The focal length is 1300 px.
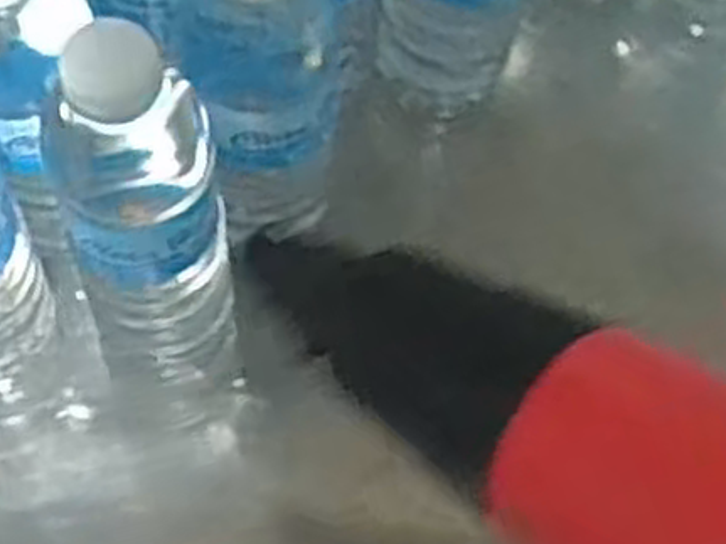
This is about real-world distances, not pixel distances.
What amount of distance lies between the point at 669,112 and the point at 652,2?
0.207 feet

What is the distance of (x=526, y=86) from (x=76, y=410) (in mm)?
272

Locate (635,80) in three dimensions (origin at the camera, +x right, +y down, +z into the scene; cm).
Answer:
(13.3, -9.5, 65.6)

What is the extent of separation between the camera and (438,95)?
0.619 m

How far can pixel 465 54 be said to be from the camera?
61.0 cm

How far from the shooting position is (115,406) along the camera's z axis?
0.582m

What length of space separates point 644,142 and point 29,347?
31.0cm

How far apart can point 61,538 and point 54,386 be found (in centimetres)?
7.5

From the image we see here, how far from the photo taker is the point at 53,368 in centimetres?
56.9

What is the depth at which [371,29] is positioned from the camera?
59.5 cm

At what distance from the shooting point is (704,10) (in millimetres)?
670

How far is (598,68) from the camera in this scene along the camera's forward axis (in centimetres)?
65.4

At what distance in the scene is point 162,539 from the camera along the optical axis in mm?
614

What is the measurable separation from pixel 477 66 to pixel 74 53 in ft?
0.877

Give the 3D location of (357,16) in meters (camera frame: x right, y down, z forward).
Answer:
(-0.003, -0.115, 0.586)

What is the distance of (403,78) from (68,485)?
0.246 metres

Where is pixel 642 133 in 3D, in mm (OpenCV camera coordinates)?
(135, -67, 649)

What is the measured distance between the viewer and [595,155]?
25.61 inches
